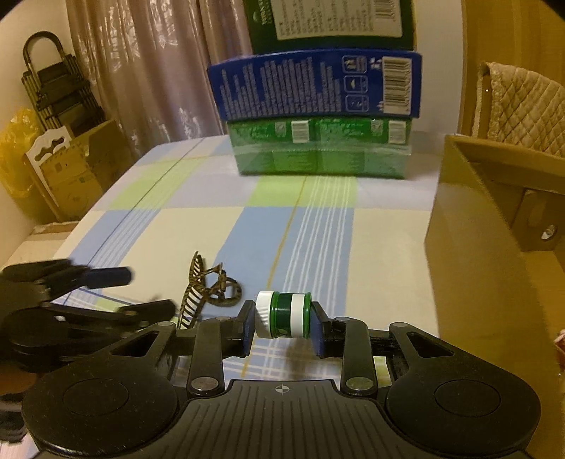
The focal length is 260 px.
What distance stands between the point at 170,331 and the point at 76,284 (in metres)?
0.163

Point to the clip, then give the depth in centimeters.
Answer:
(197, 292), 25.5 centimeters

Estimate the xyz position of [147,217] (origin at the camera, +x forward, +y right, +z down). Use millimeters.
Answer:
(383, -214, -43)

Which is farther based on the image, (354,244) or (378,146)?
(378,146)

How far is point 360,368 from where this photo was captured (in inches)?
2.53

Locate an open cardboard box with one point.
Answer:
[494,212]

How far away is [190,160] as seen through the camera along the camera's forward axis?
19.99 inches

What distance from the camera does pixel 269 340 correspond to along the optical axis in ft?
0.709

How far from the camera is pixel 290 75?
11.20 inches

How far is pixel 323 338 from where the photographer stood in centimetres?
9.3

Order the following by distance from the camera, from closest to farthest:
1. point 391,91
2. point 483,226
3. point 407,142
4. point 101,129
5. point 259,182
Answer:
point 483,226, point 391,91, point 407,142, point 259,182, point 101,129

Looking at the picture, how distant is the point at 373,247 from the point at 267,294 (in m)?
0.173

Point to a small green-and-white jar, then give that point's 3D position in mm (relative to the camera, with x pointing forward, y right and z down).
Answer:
(284, 314), at (131, 2, 35)

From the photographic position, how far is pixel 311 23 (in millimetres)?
231

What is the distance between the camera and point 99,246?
0.351 metres

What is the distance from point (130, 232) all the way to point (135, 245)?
1.58 inches

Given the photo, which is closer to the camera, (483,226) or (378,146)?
(483,226)

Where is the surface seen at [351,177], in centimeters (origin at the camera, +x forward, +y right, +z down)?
(37.1, 10.2, -9.8)

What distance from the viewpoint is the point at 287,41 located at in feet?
0.836

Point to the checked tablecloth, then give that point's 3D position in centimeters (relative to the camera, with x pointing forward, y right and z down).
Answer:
(317, 239), at (29.3, 4.0, -0.5)

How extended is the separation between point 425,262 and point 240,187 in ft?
0.920
